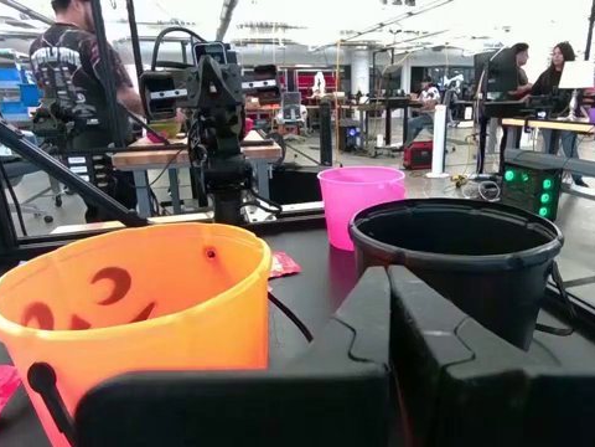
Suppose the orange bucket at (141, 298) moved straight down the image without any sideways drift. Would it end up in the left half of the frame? yes
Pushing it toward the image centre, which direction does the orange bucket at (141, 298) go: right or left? right
